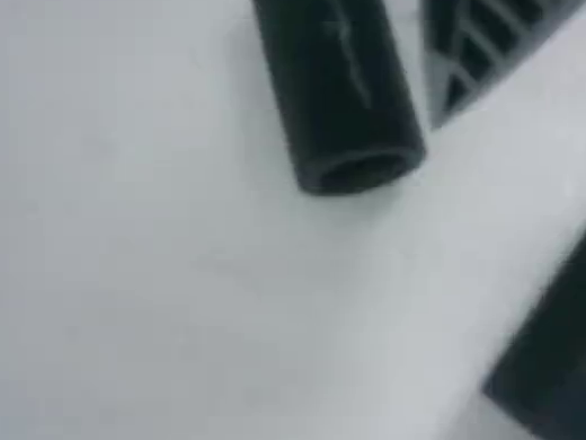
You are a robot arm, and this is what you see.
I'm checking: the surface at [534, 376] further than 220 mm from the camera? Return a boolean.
False
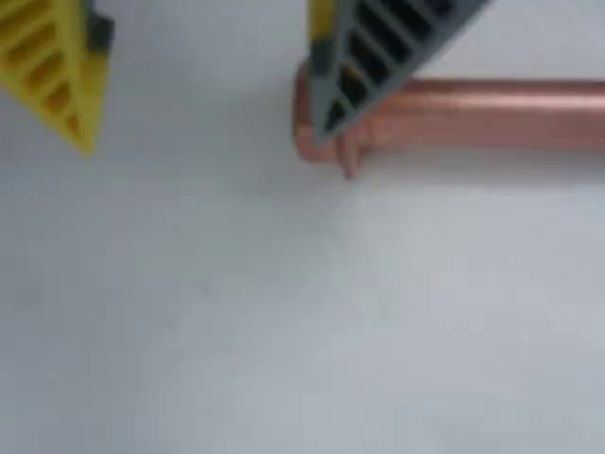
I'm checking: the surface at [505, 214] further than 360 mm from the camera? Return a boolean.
False
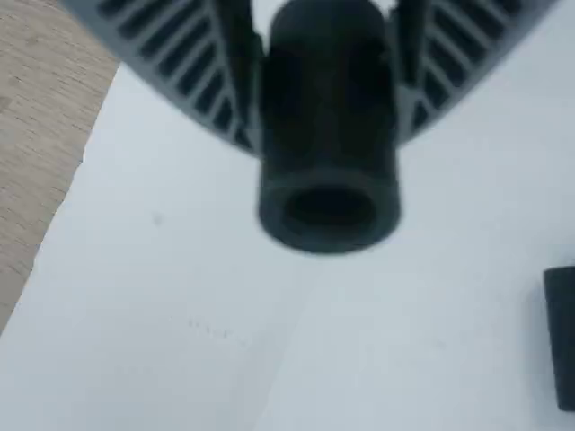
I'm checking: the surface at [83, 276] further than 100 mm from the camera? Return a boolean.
True
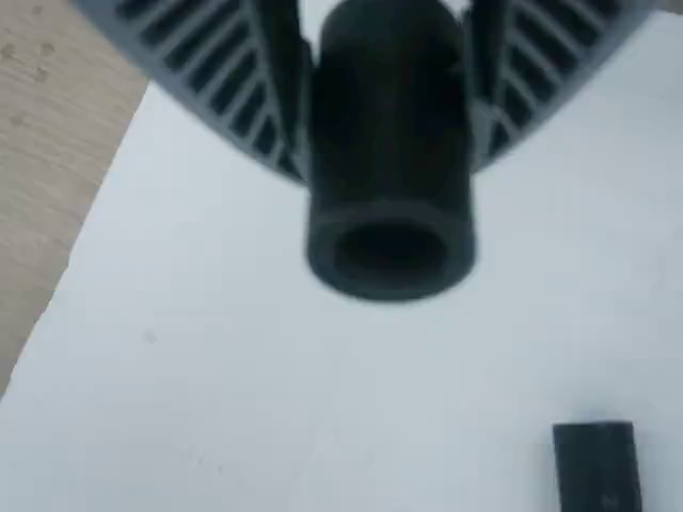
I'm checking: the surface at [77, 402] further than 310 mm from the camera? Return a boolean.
False
